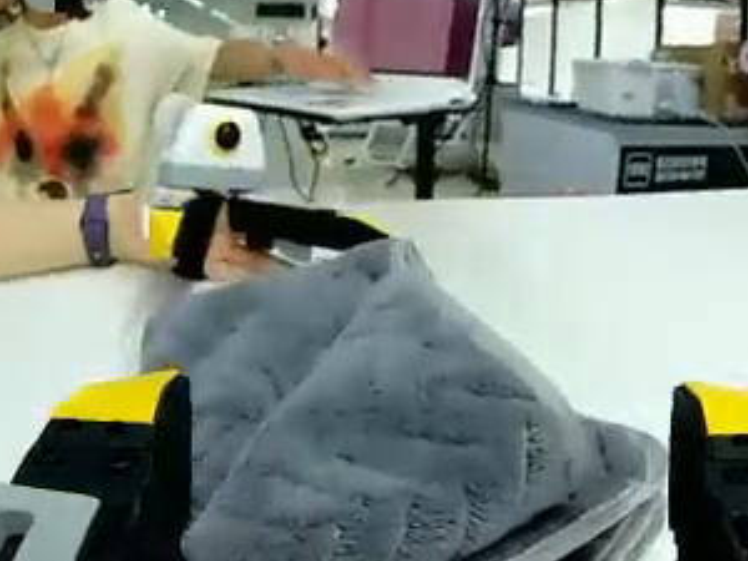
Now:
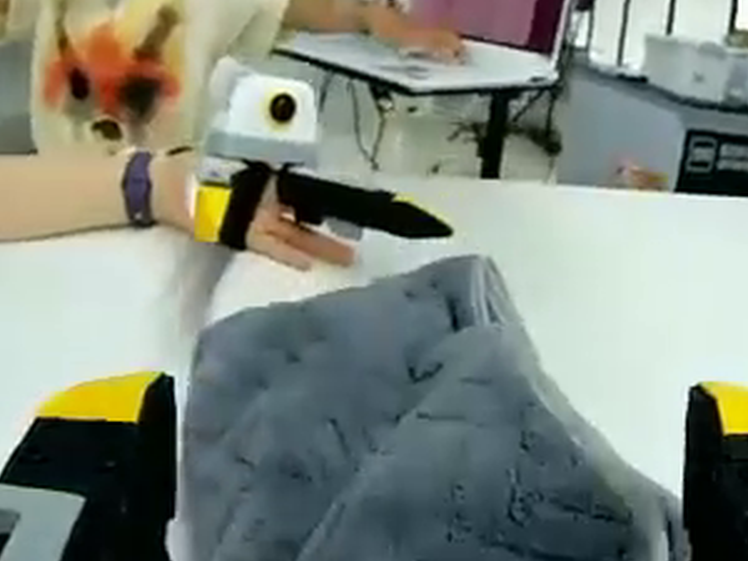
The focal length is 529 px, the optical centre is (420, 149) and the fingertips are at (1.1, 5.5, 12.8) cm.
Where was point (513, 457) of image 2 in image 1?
[417, 354]
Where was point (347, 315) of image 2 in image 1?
[288, 295]
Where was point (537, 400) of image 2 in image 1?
[440, 311]
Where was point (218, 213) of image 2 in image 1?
[170, 232]
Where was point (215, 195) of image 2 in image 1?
[167, 217]
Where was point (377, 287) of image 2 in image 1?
[308, 270]
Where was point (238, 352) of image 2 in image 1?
[185, 330]
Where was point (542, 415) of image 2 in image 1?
[444, 320]
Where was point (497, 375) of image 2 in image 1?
[405, 298]
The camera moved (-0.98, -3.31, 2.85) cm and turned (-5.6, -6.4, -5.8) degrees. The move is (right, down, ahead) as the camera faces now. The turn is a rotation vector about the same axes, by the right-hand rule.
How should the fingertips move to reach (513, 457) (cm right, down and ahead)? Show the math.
Match in image 1: (417, 354)
Lens distortion: too large to triangulate
Depth by eye ≈ 12.6 cm
Right of the camera ≈ 2.6 cm
Down from the camera ≈ 8.5 cm
From the fingertips = (right, down, depth) - fingertips = (2.6, 8.5, 12.6) - (1.1, 5.5, 12.8) = (1.5, 3.0, -0.2) cm
Between the fingers? no
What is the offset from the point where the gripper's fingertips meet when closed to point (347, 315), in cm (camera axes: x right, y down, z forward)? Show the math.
Match in image 1: (288, 295)
Lens distortion: small
Without the rotation = (288, 295) rotated by (5.6, 6.4, 5.8) degrees = (340, 228)
Disparity in y = 228 - 315 = -87 px
Pixels from centre = 228 - 149 = 79 px
Depth = (focal length * move down - pixels from centre * move ahead) / disparity = (529 * (-3.31) - 79 * 2.85) / (-87) = (-1750.99 - 225.15) / (-87) = -1976.14 / (-87) = 22.7 cm
Right of the camera ≈ -3.3 cm
Down from the camera ≈ 7.5 cm
From the fingertips = (right, down, depth) - fingertips = (-3.3, 7.5, 22.7) - (1.1, 5.5, 12.8) = (-4.4, 2.0, 9.9) cm
Between the fingers? no
